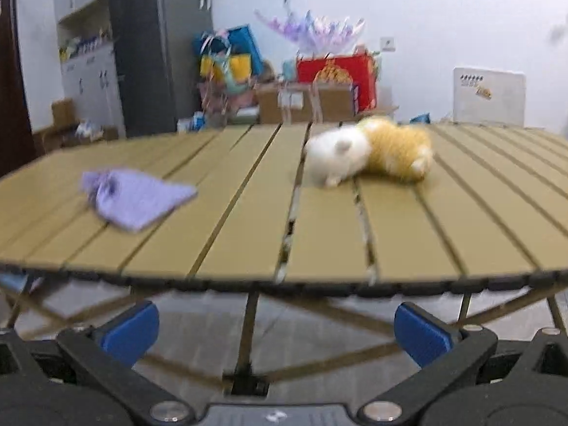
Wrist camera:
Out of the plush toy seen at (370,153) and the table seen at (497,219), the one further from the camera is the plush toy.
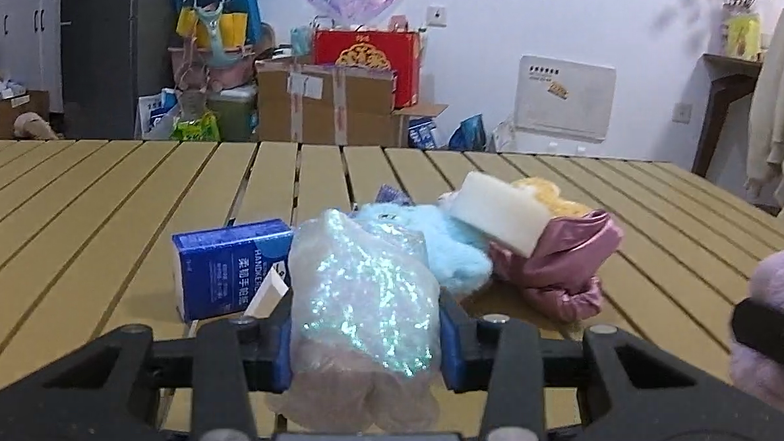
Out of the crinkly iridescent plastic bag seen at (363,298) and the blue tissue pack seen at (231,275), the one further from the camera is the blue tissue pack.
